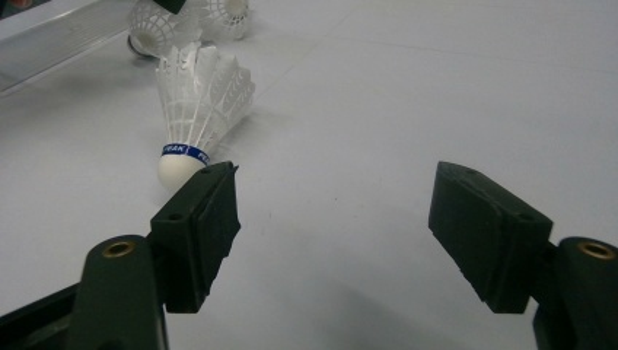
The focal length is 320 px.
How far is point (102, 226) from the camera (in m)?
0.173
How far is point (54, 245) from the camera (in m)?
0.167
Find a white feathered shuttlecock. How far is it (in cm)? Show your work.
Position in the image: (207, 86)
Edges: (165, 117), (245, 114)
Size in the image = √((245 - 165)² + (117 - 114)²) = 80 px
Real size ≈ 4.8 cm
Distance from the camera = focal length · real size / size in the image = 320 · 4.8 / 80 = 19.2 cm
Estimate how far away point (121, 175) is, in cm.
20.0
